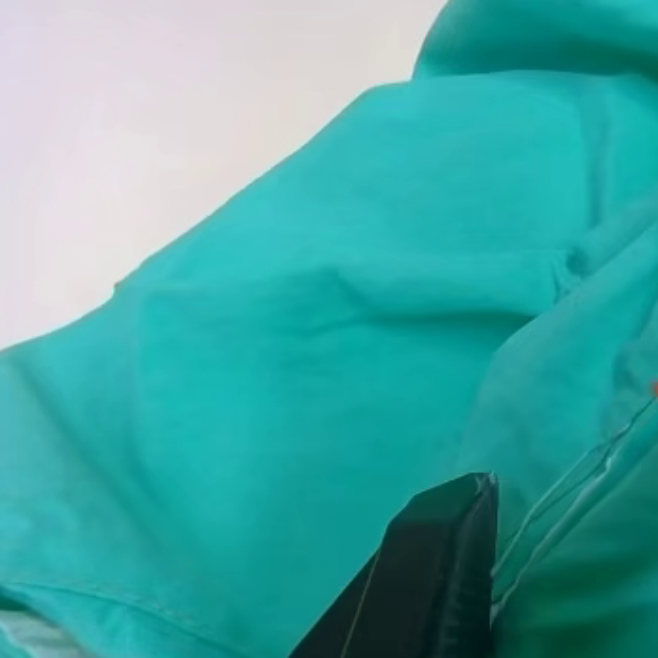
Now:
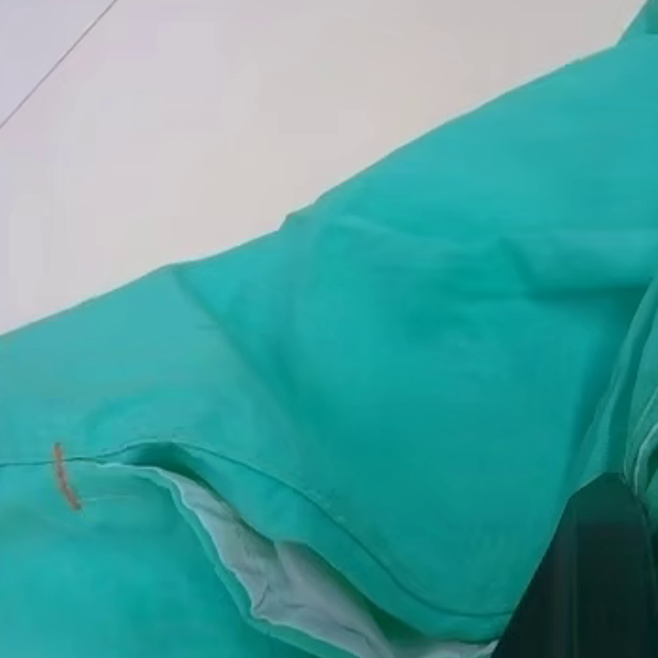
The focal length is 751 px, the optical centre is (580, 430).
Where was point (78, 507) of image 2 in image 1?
out of view
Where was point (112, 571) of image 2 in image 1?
out of view
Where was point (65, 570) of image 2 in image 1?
out of view
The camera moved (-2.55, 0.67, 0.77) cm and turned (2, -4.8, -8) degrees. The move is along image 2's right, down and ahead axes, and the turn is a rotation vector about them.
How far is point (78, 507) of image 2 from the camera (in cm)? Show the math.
In image 1: out of view, so can't triangulate
Estimated depth ~ 11.2 cm
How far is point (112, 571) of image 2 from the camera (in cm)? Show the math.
In image 1: out of view, so can't triangulate
Estimated depth ~ 10.9 cm
